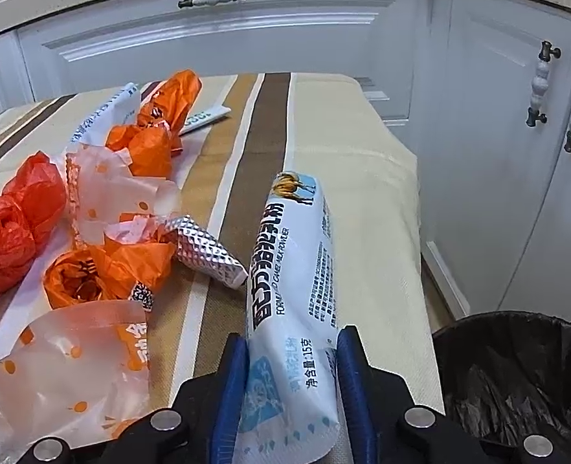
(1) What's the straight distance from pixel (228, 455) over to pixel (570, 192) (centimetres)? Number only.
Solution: 50.9
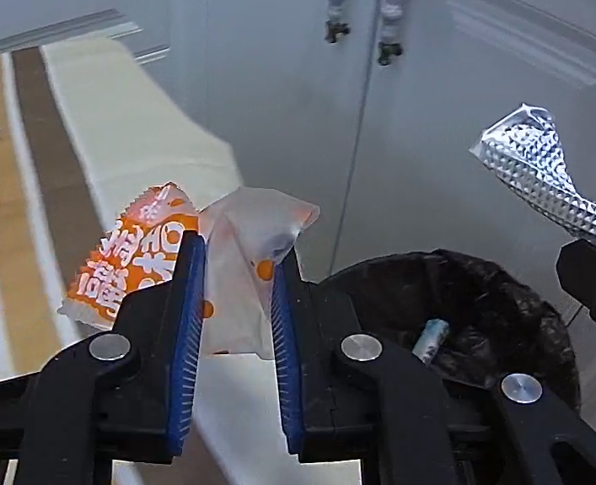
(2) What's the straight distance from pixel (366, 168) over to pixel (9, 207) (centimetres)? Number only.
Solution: 46.9
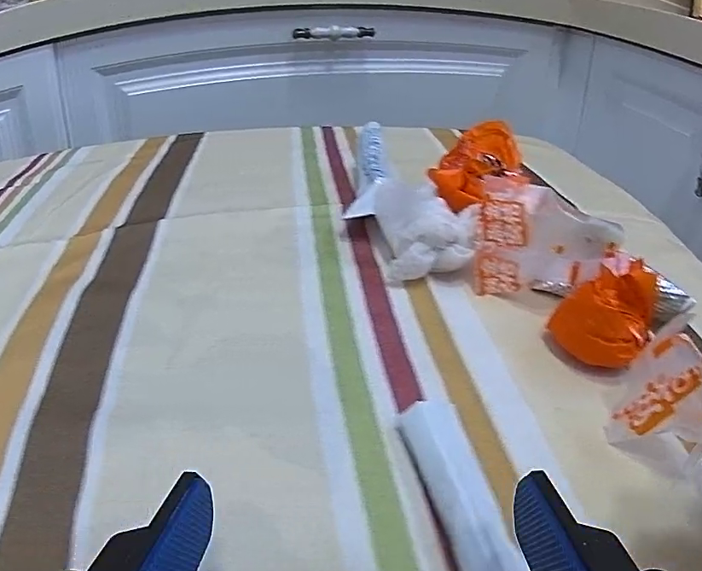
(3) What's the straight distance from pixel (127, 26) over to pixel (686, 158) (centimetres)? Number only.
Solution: 77.3
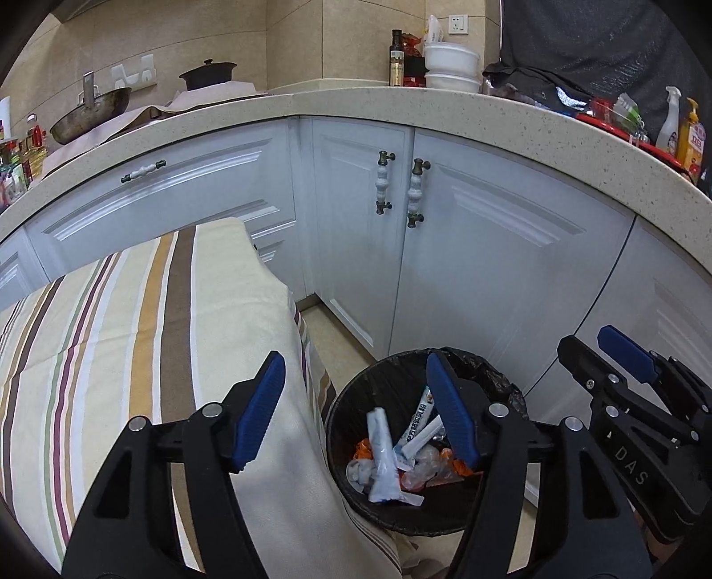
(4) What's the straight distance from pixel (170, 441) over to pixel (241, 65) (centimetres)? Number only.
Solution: 130.8
